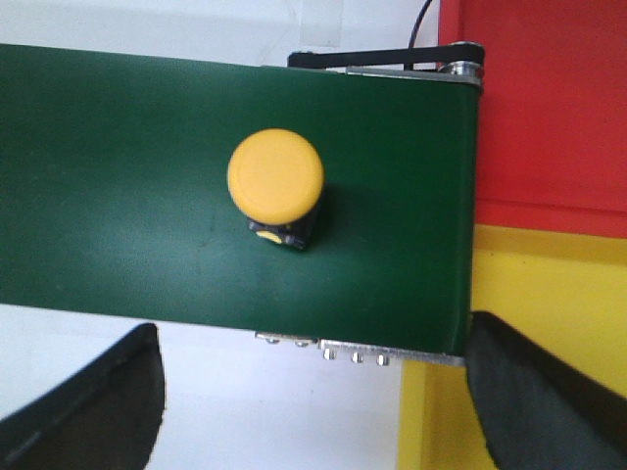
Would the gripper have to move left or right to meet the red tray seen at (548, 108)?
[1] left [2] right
2
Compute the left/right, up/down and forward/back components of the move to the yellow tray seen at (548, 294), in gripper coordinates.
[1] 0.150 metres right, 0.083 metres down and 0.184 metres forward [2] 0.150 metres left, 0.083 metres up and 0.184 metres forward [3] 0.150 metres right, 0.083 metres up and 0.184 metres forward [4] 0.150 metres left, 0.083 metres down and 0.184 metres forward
1
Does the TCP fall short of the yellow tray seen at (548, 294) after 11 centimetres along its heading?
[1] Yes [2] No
1
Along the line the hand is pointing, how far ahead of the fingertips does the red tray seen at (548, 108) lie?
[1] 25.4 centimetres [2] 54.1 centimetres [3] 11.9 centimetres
1
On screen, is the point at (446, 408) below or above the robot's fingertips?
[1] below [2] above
1
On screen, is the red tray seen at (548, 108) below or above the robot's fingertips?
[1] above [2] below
1
